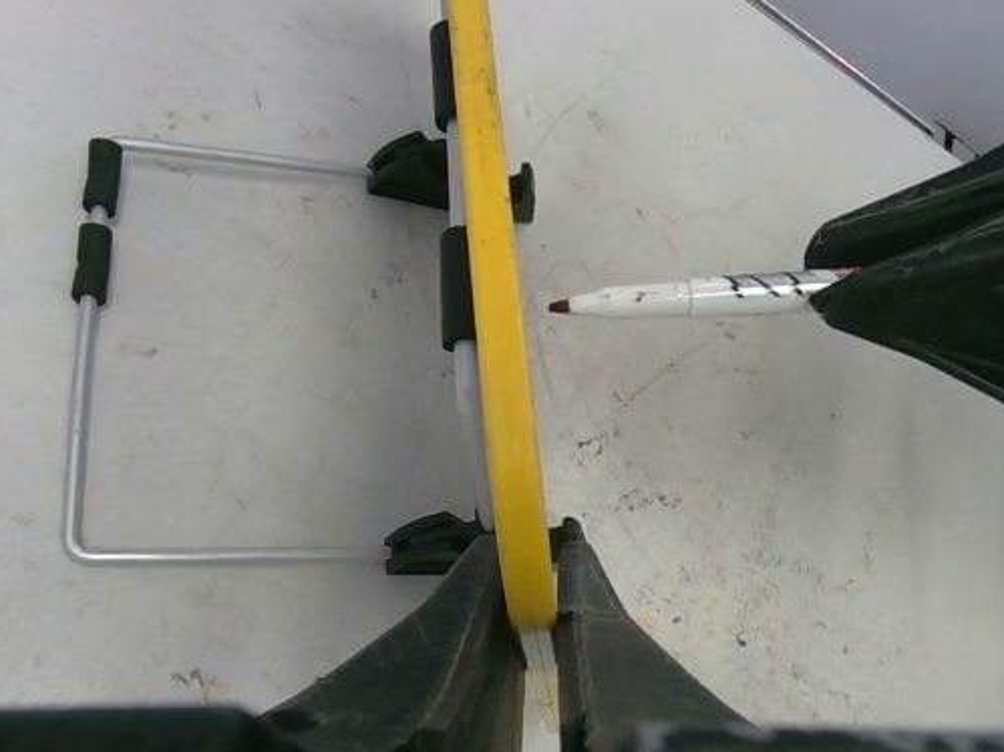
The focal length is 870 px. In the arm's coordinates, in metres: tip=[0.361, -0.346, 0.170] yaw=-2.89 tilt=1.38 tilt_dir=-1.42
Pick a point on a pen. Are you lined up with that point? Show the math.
Pen: pixel (687, 294)
Where the gripper would land if lowered vertically: (329, 713)
Gap right in the image ~ 0.041 m
Gap up in the image ~ 0.076 m
Image right, in the arm's axes = (cos(yaw), sin(yaw)) = (cos(-2.89), sin(-2.89)) = (-0.969, -0.249)
Image up, in the arm's axes = (-sin(yaw), cos(yaw)) = (0.249, -0.969)
Move = gap right * image right + gap up * image up = 0.041 * (-0.969, -0.249) + 0.076 * (0.249, -0.969) = (-0.021, -0.084) m
Goal = tip + move = (0.361, -0.346) + (-0.021, -0.084) = (0.340, -0.430) m
Length of the move = sqrt((-0.021)**2 + (-0.084)**2) = 0.087 m
Lined up (within 0.02 m)? 0.087 >= 0.02, so no
